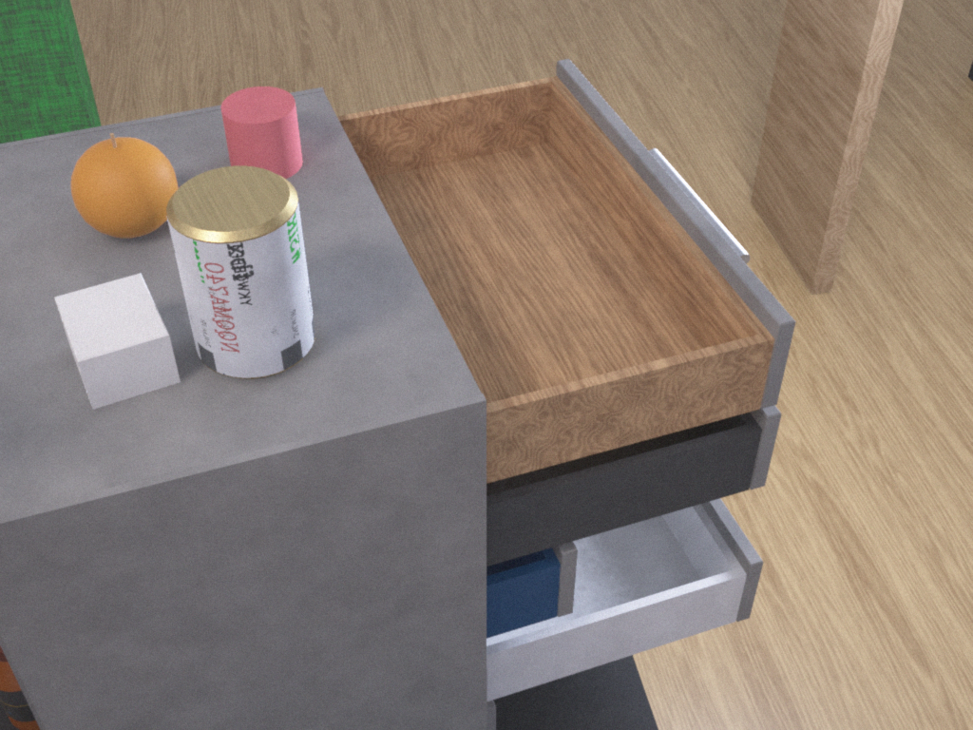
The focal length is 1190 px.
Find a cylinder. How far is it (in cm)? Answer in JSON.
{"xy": [262, 129], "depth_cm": 85.0}
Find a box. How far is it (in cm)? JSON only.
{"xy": [118, 340], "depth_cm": 68.9}
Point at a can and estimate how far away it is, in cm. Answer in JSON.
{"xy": [243, 270], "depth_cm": 66.3}
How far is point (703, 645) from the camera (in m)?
1.886
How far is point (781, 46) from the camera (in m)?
2.509
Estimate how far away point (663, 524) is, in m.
1.083
